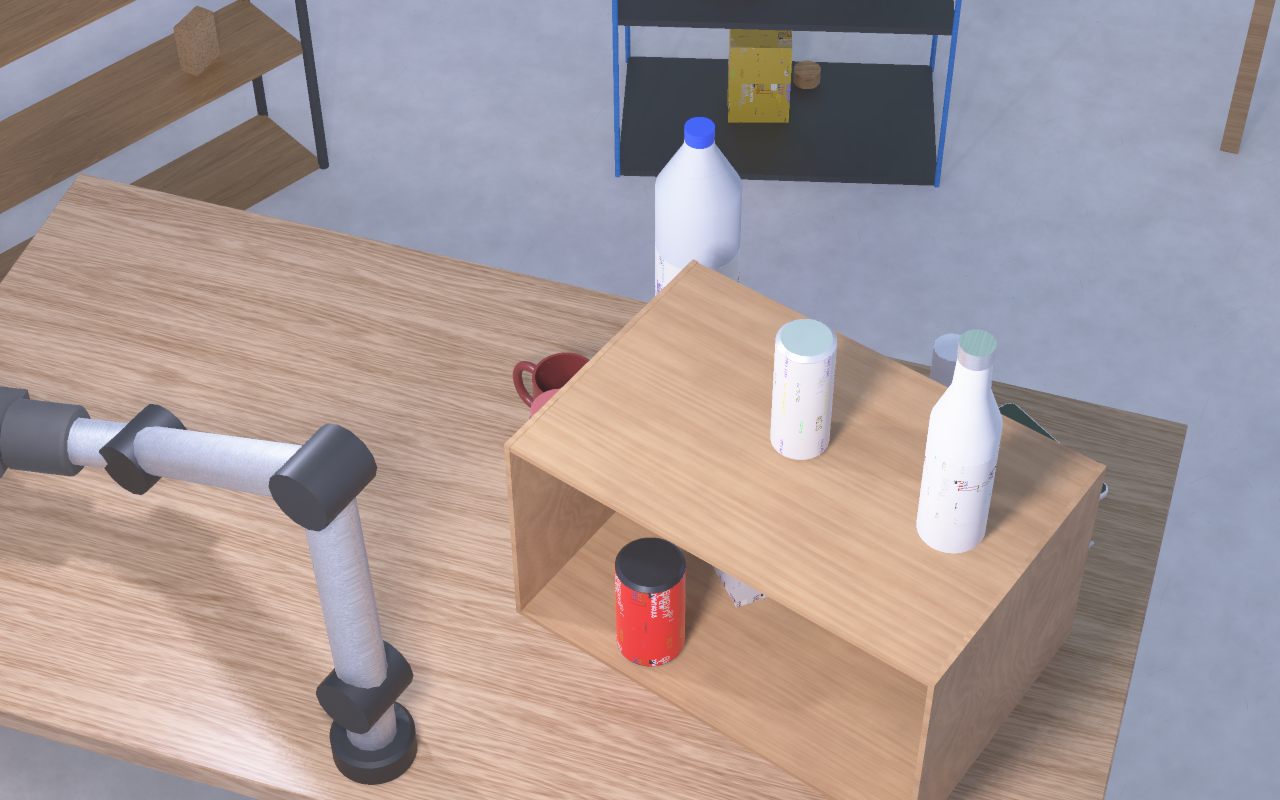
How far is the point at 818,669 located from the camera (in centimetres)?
222.5

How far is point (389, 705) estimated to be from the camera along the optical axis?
6.850ft

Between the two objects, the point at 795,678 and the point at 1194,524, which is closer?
the point at 795,678

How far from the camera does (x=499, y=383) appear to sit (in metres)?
2.49

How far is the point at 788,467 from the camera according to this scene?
2.08 metres

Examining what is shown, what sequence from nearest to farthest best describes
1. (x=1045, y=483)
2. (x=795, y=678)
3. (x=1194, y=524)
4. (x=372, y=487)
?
1. (x=1045, y=483)
2. (x=795, y=678)
3. (x=372, y=487)
4. (x=1194, y=524)

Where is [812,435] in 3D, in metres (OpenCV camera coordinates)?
(0.152, 0.031, 2.055)

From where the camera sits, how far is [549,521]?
223.6 centimetres

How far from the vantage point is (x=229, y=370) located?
2501 millimetres

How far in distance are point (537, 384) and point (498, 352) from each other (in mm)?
144

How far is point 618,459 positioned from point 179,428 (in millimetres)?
444

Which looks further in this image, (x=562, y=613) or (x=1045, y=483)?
(x=562, y=613)

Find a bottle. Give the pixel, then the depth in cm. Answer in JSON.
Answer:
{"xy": [961, 451], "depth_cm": 191.2}

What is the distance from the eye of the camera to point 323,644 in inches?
88.79

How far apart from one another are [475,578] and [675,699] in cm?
24.7

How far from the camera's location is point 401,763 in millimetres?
2137

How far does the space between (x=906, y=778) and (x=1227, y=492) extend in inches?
53.54

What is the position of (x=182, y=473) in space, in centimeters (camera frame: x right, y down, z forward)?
(-41.2, 6.6, 210.2)
